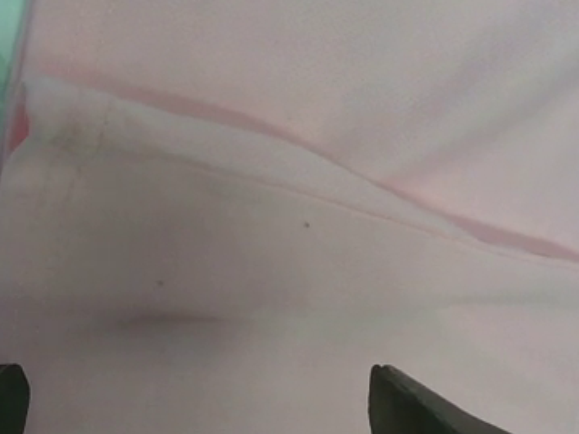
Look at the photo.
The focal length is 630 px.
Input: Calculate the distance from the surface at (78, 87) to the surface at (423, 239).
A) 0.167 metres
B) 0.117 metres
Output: B
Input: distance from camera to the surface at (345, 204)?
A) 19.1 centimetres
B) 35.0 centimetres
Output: A
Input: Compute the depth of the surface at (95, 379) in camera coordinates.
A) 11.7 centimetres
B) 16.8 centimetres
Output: B
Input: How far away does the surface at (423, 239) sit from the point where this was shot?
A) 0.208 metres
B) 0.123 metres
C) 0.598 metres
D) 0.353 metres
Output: A
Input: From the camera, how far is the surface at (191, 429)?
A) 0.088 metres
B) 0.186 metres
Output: B
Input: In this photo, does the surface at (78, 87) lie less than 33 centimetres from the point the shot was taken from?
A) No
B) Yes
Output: B
